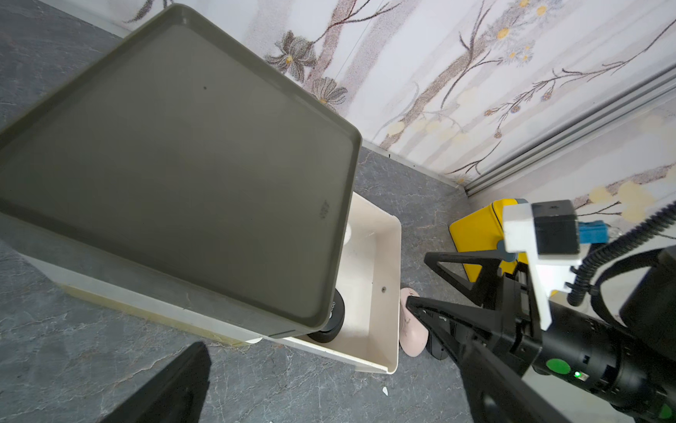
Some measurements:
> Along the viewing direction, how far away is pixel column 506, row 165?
82.2cm
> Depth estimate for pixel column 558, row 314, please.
21.8cm
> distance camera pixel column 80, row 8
38.3cm
